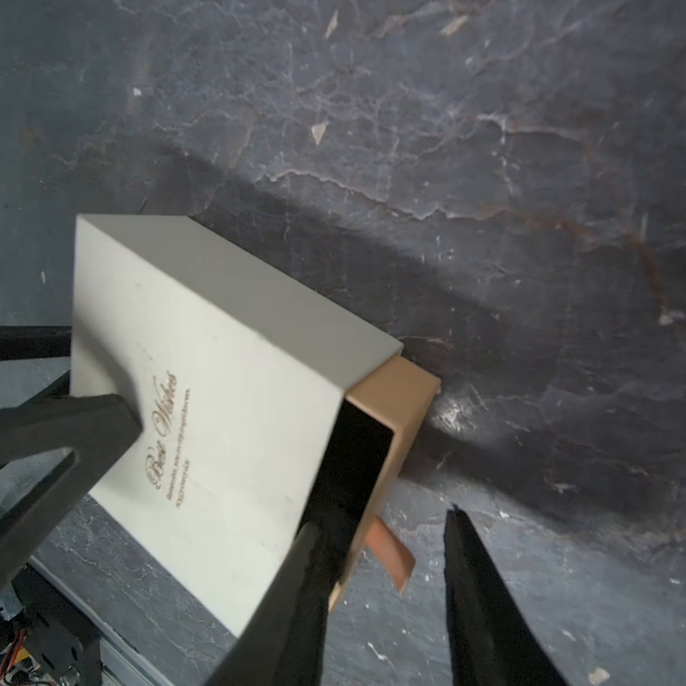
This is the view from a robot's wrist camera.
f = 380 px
- tool-frame move to the box located at column 266, row 387 (millimeters): left: 28, up: 35, forward: 15
